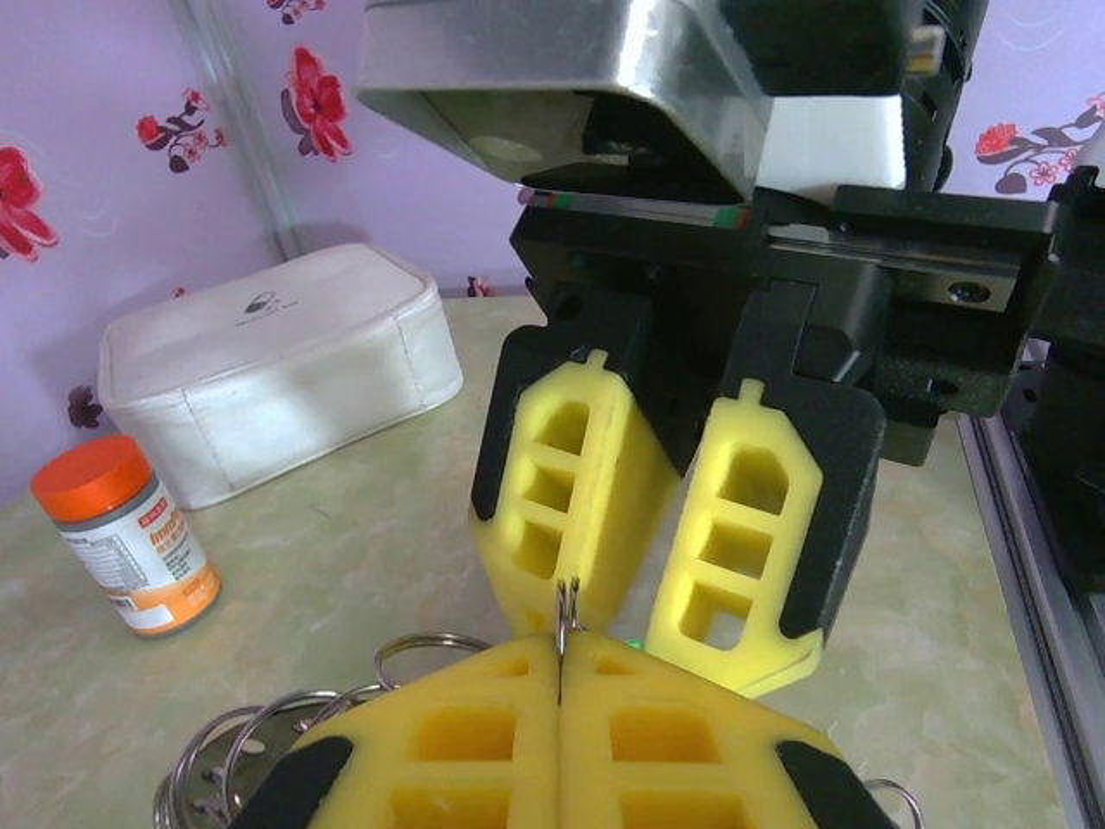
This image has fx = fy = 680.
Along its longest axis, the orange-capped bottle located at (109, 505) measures 4 inches.
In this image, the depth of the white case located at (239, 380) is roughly 18 inches.
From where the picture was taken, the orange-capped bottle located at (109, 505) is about 13 inches away.
